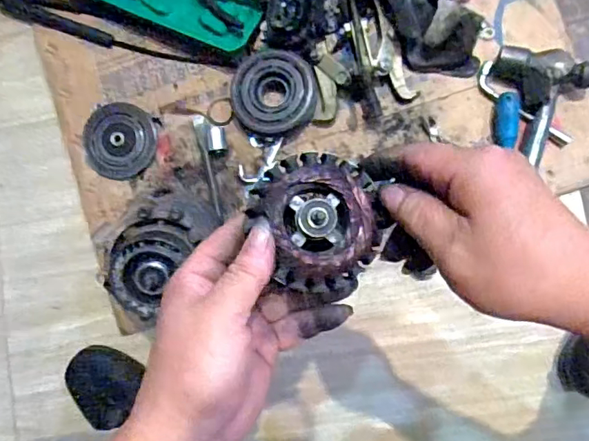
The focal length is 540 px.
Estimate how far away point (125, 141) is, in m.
0.749
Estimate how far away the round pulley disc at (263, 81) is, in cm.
72.1
